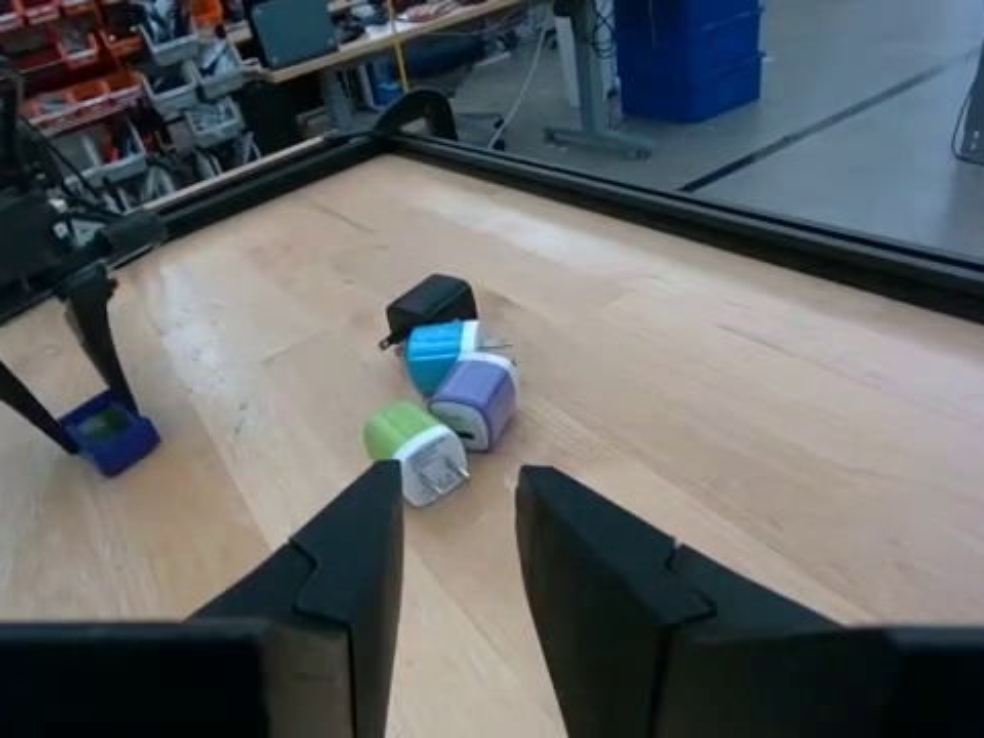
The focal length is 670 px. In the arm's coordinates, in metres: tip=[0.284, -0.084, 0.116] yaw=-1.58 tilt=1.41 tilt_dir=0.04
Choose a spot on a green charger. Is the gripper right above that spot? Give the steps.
Green charger: at (411, 439)
Where the gripper would land: below the image
Error right in the image ≈ -0.026 m
Error up in the image ≈ 0.130 m
Image right, in the arm's axes = (cos(yaw), sin(yaw)) = (cos(-1.58), sin(-1.58)) = (-0.009, -1.000)
Image up, in the arm's axes = (-sin(yaw), cos(yaw)) = (1.000, -0.009)
Move = error right × image right + error up × image up = -0.026 × (-0.009, -1.000) + 0.130 × (1.000, -0.009) = (0.130, 0.025) m
New position = tip + move = (0.284, -0.084) + (0.130, 0.025) = (0.414, -0.059) m
Distance to move = √(0.130² + 0.025²) = 0.132 m
Lined up (within 0.02 m)? 0.132 ≥ 0.02, so no
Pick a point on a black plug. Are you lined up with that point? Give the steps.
Black plug: at (437, 300)
Where the gripper would land: below the image
Error right in the image ≈ -0.008 m
Error up in the image ≈ 0.238 m
Image right, in the arm's axes = (cos(yaw), sin(yaw)) = (cos(-1.58), sin(-1.58)) = (-0.009, -1.000)
Image up, in the arm's axes = (-sin(yaw), cos(yaw)) = (1.000, -0.009)
Move = error right × image right + error up × image up = -0.008 × (-0.009, -1.000) + 0.238 × (1.000, -0.009) = (0.238, 0.006) m
New position = tip + move = (0.284, -0.084) + (0.238, 0.006) = (0.522, -0.078) m
Distance to move = √(0.238² + 0.006²) = 0.238 m
Lined up (within 0.02 m)? 0.238 ≥ 0.02, so no
